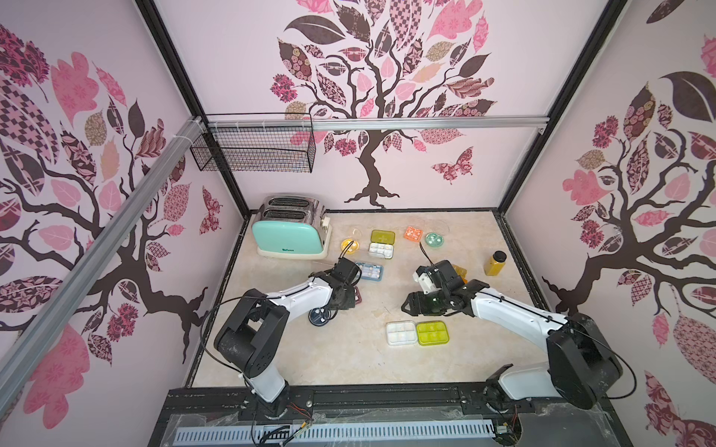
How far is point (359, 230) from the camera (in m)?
1.178
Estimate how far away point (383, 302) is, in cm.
95.3
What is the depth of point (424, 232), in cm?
114.5
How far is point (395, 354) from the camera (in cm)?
83.8
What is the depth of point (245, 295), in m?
0.493
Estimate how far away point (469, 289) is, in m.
0.640
